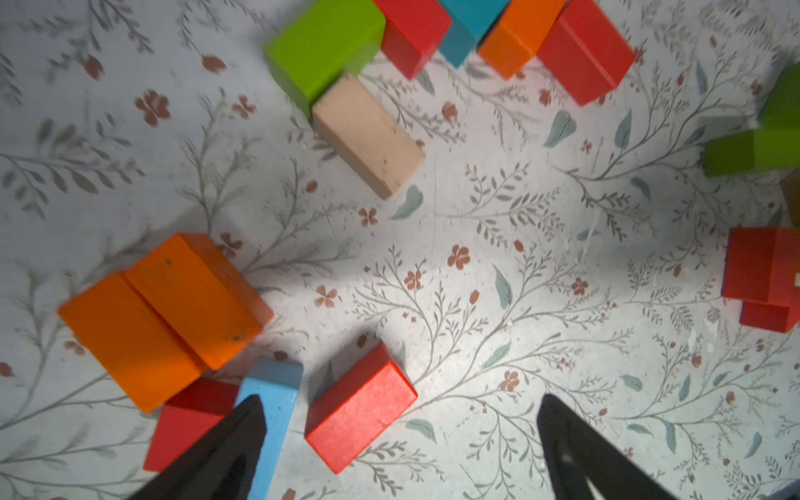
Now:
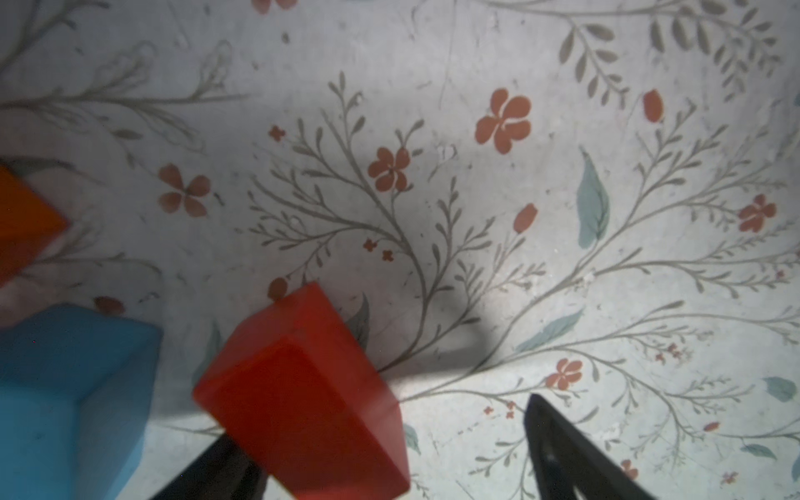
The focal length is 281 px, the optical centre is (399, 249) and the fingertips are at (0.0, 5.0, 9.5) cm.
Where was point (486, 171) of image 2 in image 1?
[454, 277]
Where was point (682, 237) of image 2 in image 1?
[549, 300]
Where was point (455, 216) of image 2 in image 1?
[443, 298]
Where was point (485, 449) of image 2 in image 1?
[474, 438]
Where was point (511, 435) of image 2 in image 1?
[487, 425]
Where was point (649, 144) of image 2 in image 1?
[521, 260]
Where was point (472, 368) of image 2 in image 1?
[460, 380]
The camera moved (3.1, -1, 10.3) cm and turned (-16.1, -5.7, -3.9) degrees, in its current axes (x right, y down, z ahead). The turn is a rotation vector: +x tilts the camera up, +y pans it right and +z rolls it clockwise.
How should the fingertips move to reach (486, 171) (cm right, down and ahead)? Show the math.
Same point in image 1: (454, 277)
Lens distortion: small, but non-square pixels can throw off triangulation
Depth ~ 8.6 cm
Right of the camera ~ 2.7 cm
Down from the camera ~ -2.2 cm
Offset = (right, down, depth) - fingertips = (2.7, -2.2, 8.6) - (0.0, 5.0, 9.5) = (2.7, -7.2, -0.9) cm
Is that point where the fingertips would close? no
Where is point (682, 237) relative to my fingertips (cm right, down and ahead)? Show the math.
Same point in image 1: (549, 300)
Lens distortion: small
Corrected for the turn = (549, 300) rotated by (16.1, 5.7, 3.9) degrees = (583, 233)
Parallax in x = 583 - 682 = -99 px
Pixels from centre = 583 - 399 = 184 px
Depth = (focal length * move right - pixels from centre * move ahead) / parallax = (281 * 3.1 - 184 * 10.3) / (-99) = (871.1 - 1895.2) / (-99) = -1024.1 / (-99) = 10.3 cm
Right of the camera = (x - centre x) * depth / focal length = (682 - 399) * 10.3 / 281 = 10.4 cm
Down from the camera = (y - centre y) * depth / focal length = (237 - 249) * 10.3 / 281 = -0.4 cm
Offset = (right, down, depth) - fingertips = (10.4, -0.4, 10.3) - (0.0, 5.0, 9.5) = (10.4, -5.4, 0.8) cm
Is that point where the fingertips would close? no
